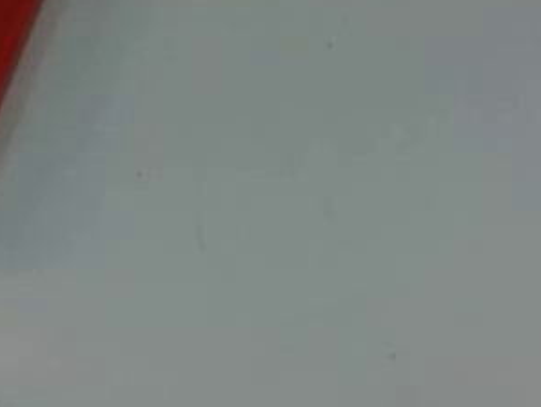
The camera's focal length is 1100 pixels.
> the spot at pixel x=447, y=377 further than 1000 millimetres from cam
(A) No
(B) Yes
(A)
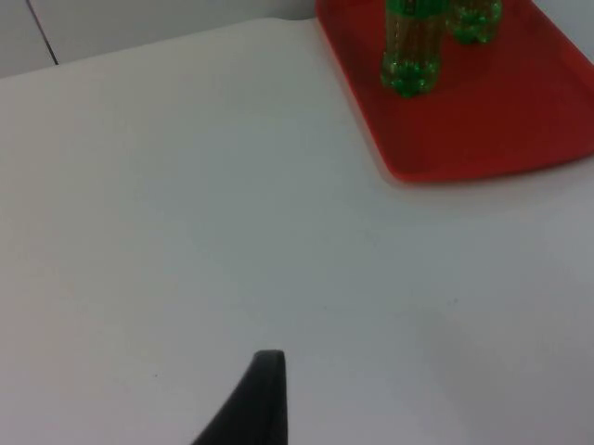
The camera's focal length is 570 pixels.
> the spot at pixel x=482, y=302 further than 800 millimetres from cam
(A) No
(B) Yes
(A)
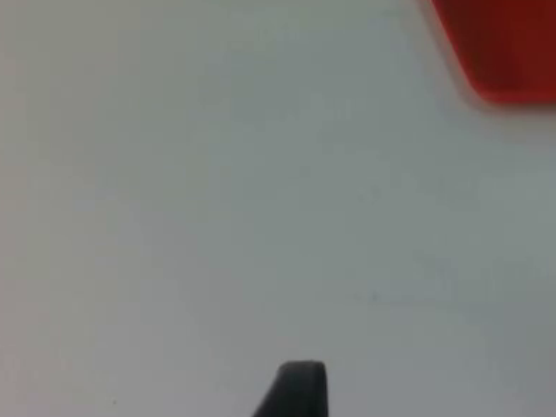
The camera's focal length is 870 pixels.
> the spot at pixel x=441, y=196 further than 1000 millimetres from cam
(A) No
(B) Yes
(A)
